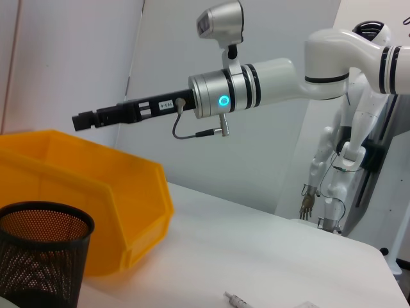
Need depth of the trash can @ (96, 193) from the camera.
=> 41.4cm
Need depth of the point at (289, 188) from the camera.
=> 238.1cm
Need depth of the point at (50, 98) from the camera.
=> 59.9cm
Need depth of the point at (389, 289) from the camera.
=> 60.9cm
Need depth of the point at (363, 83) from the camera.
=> 179.2cm
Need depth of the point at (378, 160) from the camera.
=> 182.5cm
